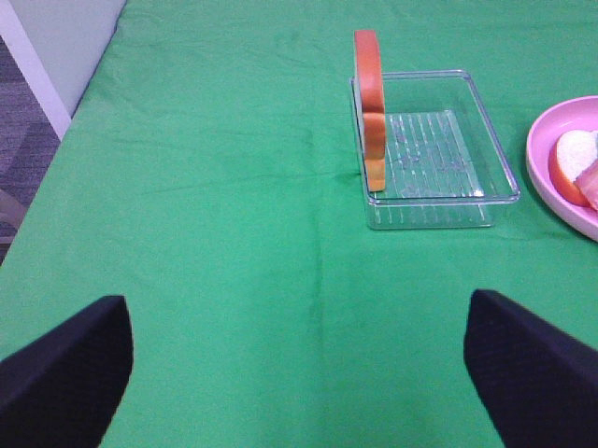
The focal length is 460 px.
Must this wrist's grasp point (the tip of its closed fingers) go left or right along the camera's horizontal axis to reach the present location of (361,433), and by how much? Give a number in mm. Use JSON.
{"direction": "right", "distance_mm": 46}

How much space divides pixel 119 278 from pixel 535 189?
413mm

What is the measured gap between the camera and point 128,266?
0.43 meters

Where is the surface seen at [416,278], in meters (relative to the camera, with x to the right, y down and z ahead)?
(0.105, 0.066, 0.409)

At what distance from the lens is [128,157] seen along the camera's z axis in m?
0.52

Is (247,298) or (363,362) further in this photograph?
(247,298)

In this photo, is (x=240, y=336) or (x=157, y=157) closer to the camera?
(x=240, y=336)

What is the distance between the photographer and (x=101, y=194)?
487 millimetres

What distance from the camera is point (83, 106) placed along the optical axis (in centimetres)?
58.5

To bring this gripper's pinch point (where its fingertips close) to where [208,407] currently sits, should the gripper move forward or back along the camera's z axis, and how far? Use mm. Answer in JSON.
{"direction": "forward", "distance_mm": 226}

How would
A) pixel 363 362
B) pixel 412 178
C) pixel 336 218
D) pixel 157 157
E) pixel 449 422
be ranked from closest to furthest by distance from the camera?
pixel 449 422 < pixel 363 362 < pixel 336 218 < pixel 412 178 < pixel 157 157

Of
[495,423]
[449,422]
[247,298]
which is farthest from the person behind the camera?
[247,298]

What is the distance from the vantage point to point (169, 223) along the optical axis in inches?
18.07

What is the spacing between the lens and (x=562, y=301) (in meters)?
0.39

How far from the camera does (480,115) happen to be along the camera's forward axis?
478mm

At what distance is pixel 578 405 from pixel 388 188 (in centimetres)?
40.7

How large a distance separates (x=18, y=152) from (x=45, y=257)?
48.52 inches

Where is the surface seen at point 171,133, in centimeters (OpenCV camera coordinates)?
(-14.8, -8.2, 54.5)

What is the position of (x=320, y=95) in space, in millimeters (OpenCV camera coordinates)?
(30, -136, 583)

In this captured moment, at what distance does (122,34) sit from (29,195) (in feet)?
2.84

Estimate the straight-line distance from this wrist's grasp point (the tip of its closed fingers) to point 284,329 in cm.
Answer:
27.2

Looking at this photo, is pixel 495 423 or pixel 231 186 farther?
pixel 231 186

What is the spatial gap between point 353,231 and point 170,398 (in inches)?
8.43

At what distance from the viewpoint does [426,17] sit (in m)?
0.70

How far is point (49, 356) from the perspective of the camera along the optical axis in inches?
3.44

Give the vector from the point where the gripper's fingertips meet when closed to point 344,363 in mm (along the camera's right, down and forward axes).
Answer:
(37, 94, 242)

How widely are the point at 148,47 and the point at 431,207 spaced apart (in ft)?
1.56
